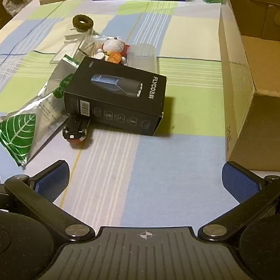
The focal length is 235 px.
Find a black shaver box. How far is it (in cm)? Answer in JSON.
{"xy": [118, 100], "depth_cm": 28.7}
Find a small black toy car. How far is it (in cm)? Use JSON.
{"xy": [75, 131], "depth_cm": 29.7}
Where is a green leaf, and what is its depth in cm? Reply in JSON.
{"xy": [21, 131], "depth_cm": 29.1}
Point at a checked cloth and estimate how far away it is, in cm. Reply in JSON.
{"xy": [162, 172], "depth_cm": 27.6}
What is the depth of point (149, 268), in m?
0.044
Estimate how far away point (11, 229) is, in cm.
5.1
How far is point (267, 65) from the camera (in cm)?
40.4
